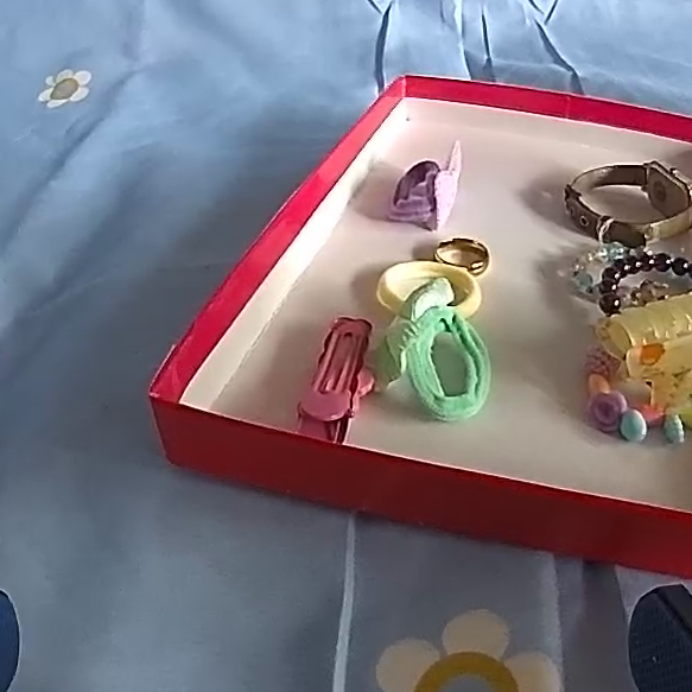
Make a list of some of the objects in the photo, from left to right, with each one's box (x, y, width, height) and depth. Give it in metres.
1. pink hair clip: [298, 317, 77, 127]; 0.229 m
2. purple hair claw clip: [388, 144, 74, 86]; 0.315 m
3. green hair tie: [401, 306, 89, 115]; 0.234 m
4. gold ring: [433, 237, 57, 40]; 0.299 m

